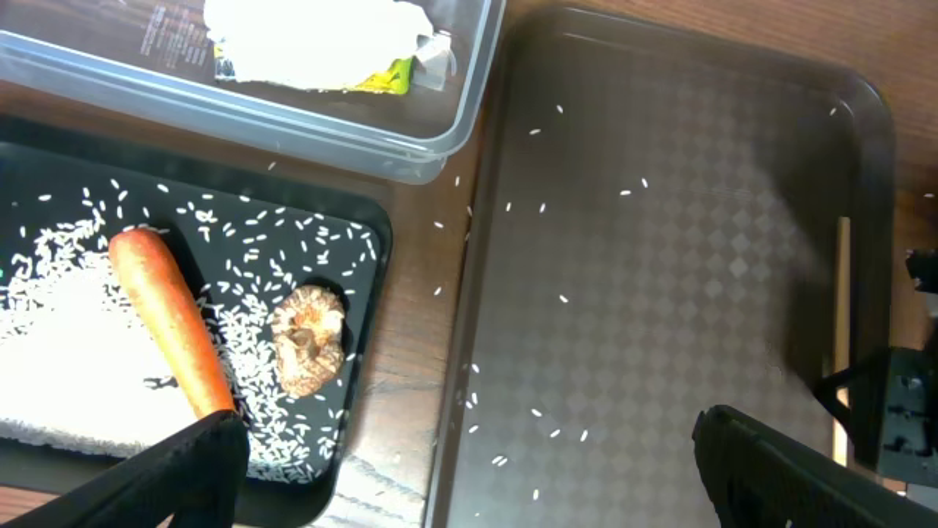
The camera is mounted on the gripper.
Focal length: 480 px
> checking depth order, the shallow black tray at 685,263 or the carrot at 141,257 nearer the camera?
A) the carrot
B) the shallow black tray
A) the carrot
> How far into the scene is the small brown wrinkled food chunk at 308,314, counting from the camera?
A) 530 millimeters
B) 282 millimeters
B) 282 millimeters
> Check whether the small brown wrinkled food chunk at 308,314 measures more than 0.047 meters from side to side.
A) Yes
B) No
B) No
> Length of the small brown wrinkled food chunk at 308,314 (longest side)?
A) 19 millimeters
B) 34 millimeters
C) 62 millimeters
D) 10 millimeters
C) 62 millimeters
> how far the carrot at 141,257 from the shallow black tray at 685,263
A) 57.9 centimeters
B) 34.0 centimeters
B) 34.0 centimeters
